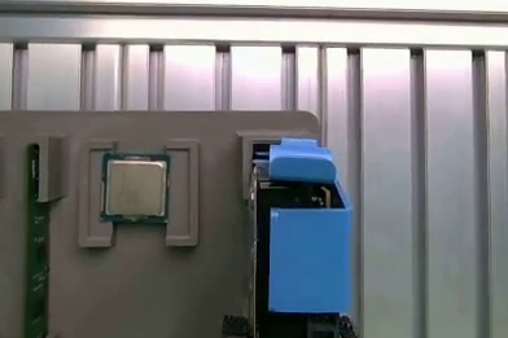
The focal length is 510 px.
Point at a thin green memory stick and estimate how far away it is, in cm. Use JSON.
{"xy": [35, 310], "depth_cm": 26.9}
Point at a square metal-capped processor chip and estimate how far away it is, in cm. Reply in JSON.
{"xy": [136, 179], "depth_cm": 27.7}
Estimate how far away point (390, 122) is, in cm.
31.1
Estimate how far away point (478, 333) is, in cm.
30.6
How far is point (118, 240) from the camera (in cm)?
28.6
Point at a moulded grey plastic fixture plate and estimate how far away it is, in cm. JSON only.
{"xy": [143, 295], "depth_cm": 28.6}
